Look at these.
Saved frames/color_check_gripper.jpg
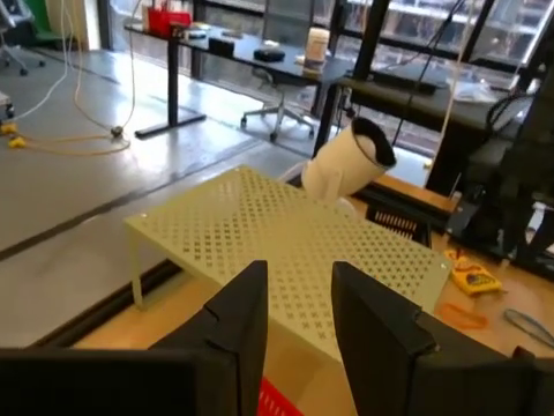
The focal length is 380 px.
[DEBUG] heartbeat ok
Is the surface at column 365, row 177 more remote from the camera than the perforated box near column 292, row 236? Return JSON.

{"value": true}

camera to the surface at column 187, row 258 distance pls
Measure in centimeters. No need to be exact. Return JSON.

{"value_cm": 37}

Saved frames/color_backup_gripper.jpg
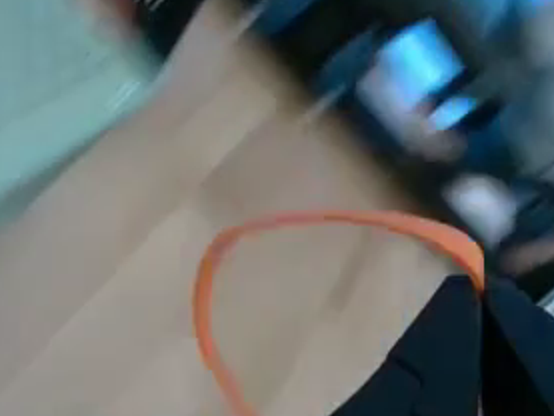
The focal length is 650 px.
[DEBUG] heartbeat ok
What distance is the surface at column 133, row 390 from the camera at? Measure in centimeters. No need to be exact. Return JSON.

{"value_cm": 41}

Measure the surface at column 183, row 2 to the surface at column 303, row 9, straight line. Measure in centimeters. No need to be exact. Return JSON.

{"value_cm": 12}

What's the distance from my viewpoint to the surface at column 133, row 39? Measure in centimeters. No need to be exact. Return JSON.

{"value_cm": 53}

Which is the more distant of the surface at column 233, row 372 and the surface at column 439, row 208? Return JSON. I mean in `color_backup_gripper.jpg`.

{"value": "surface at column 439, row 208"}

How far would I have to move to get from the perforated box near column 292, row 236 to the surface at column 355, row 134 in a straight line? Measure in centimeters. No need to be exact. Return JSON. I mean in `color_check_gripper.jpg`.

{"value_cm": 34}

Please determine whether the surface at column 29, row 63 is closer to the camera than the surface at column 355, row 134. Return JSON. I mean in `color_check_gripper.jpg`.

{"value": false}

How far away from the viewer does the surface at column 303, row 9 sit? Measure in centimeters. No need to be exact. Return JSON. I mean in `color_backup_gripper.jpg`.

{"value_cm": 62}

